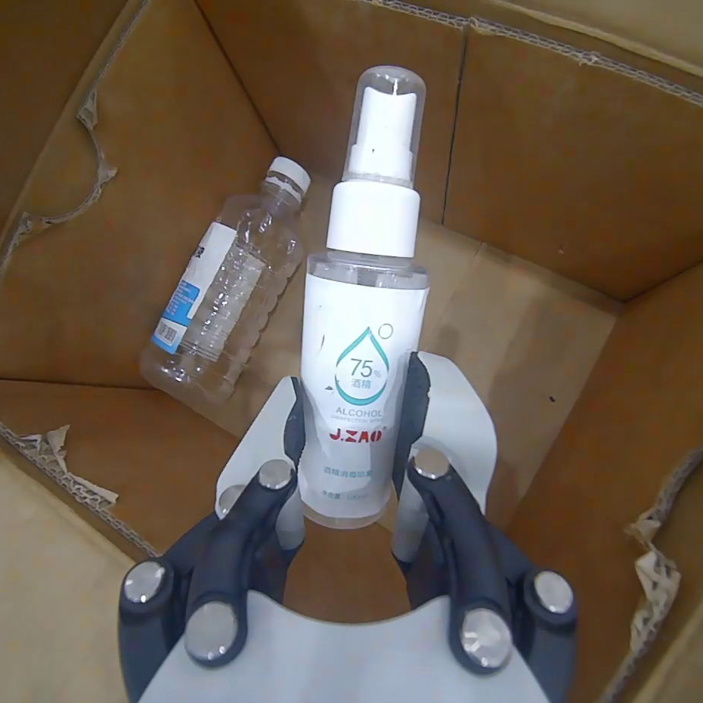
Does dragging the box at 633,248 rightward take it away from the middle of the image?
yes
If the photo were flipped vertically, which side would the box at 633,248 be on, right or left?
right
